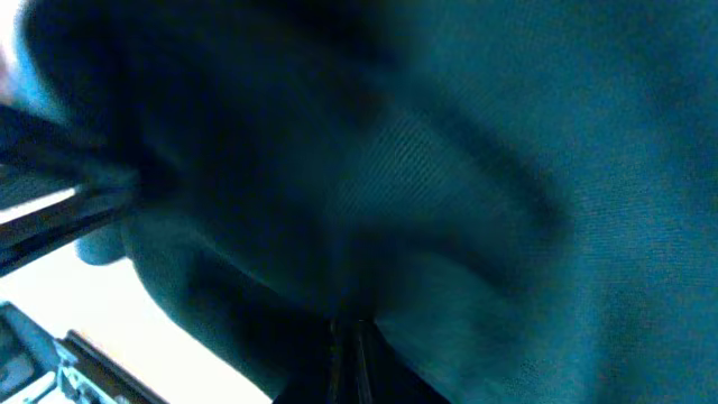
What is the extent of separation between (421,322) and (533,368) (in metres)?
0.04

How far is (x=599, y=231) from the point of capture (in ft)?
0.30

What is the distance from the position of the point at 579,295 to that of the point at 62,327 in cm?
55.3

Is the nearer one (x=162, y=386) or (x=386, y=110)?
(x=386, y=110)

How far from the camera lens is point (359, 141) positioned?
10.3 centimetres

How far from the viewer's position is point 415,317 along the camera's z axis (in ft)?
0.37

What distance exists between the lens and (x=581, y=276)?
9.8 centimetres

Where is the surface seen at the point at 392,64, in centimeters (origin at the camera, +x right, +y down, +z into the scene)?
(1.0, -3.6, 9.6)

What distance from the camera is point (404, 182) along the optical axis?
10.1 cm

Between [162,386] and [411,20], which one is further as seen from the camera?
[162,386]

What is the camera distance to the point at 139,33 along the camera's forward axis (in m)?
0.11

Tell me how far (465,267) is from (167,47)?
0.371ft

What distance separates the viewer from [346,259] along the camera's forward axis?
113 mm

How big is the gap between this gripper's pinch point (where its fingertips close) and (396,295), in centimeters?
2.2

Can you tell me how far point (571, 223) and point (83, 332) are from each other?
504 mm

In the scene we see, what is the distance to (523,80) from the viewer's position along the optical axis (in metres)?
0.08

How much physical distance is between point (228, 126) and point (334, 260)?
57 millimetres

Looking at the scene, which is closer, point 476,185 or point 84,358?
point 476,185

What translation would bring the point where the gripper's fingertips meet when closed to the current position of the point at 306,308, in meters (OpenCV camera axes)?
(-0.015, 0.000, 0.023)

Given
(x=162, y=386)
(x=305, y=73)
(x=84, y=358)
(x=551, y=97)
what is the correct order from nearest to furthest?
1. (x=551, y=97)
2. (x=305, y=73)
3. (x=162, y=386)
4. (x=84, y=358)

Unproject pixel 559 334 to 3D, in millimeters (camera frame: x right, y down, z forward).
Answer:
(59, 39, 105)

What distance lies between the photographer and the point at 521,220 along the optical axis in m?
0.10

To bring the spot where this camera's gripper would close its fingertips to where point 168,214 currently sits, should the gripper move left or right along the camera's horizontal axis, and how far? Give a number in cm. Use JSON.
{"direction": "left", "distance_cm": 6.8}

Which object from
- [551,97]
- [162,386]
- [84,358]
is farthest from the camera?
[84,358]

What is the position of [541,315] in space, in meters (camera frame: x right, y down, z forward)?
(0.054, 0.033, 0.105)

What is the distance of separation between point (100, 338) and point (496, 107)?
18.18 inches

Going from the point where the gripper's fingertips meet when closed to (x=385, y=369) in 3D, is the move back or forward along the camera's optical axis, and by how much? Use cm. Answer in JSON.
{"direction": "back", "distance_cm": 3.0}
